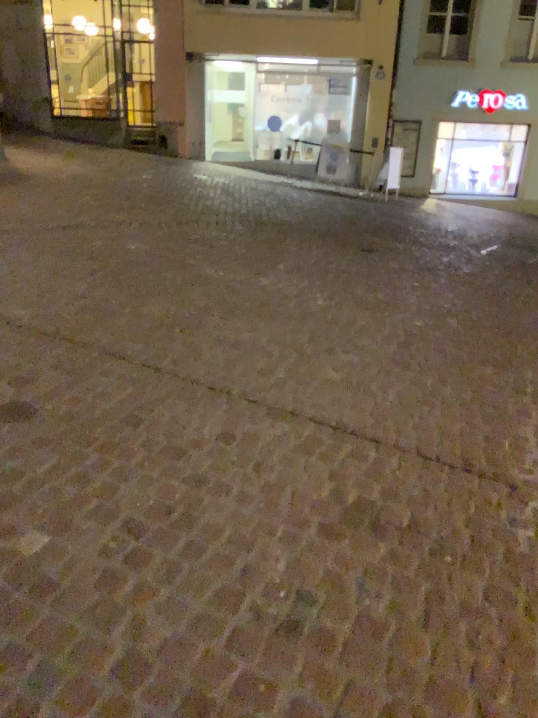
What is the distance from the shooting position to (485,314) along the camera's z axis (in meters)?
4.68

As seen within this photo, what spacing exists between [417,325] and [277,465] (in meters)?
2.27

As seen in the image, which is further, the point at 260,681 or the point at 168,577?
the point at 168,577

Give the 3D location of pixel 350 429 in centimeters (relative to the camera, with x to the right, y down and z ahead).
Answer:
(37, 35, 263)

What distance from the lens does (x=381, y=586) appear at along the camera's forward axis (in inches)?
68.7

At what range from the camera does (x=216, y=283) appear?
14.9 ft

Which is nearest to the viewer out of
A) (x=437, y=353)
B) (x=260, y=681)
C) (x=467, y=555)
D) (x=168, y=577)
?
(x=260, y=681)

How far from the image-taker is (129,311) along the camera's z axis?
371cm

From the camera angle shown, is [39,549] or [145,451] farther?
[145,451]

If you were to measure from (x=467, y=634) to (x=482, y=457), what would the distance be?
1047 millimetres

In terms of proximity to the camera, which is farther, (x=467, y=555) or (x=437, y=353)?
(x=437, y=353)

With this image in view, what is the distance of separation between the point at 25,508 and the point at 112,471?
33cm

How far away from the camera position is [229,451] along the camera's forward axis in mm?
2344

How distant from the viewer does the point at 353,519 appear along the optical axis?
6.65 feet

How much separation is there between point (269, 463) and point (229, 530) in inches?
17.3

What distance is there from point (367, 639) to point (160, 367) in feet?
5.84

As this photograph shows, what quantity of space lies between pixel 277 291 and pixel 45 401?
2356 millimetres

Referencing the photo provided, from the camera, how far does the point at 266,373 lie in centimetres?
310

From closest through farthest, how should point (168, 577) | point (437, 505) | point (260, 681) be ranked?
1. point (260, 681)
2. point (168, 577)
3. point (437, 505)

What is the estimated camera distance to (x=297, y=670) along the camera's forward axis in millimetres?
1453

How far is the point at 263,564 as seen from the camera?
5.84 ft

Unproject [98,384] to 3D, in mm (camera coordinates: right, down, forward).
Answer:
(-792, 154, 2738)

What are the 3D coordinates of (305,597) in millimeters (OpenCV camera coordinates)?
(107, 701, 1672)
